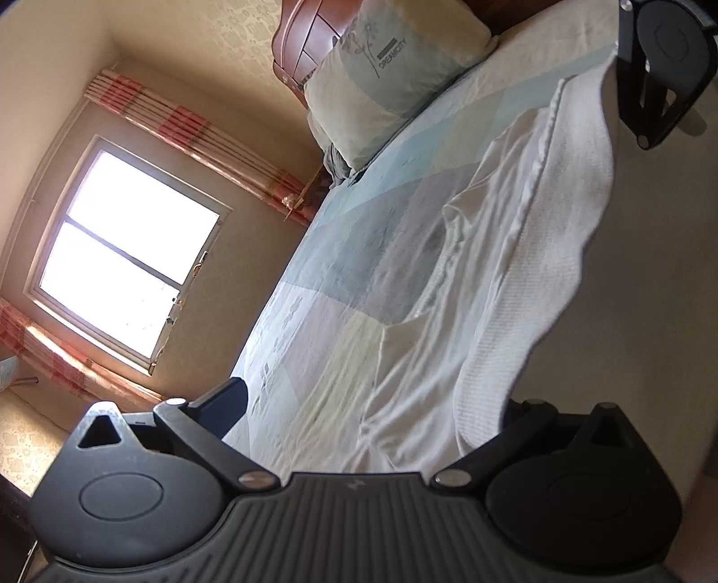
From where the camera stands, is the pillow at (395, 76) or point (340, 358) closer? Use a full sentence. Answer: When the pillow at (395, 76) and point (340, 358) are compared by distance to the camera, the closer is point (340, 358).
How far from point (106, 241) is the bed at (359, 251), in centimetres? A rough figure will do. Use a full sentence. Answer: The Euclidean distance from the bed at (359, 251) to point (106, 241) measures 243 centimetres.
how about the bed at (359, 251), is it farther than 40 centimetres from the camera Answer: yep
